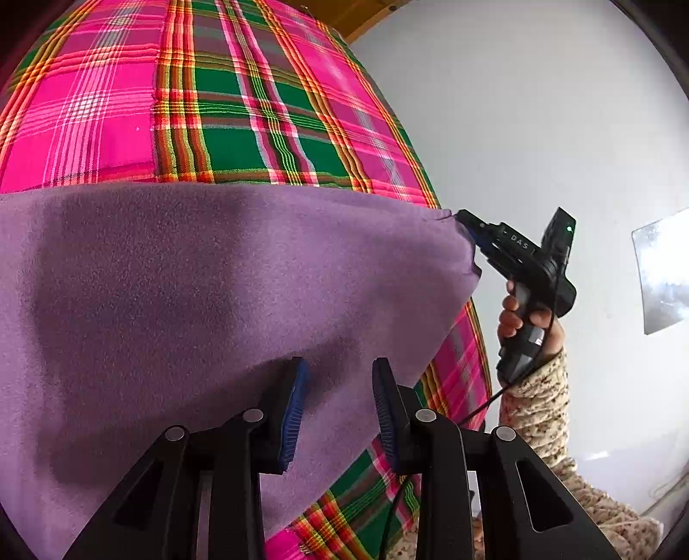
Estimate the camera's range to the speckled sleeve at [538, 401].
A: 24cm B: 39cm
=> A
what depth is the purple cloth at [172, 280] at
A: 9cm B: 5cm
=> A
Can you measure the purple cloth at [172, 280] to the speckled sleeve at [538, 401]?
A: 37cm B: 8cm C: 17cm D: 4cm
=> A
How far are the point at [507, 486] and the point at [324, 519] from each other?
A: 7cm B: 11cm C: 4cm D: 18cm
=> B
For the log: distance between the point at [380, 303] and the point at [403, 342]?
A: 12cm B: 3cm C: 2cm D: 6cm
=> B
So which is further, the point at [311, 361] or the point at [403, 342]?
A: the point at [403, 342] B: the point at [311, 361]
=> A
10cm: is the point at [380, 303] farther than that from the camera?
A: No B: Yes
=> B
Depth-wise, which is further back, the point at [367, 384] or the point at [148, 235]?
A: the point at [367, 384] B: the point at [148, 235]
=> A
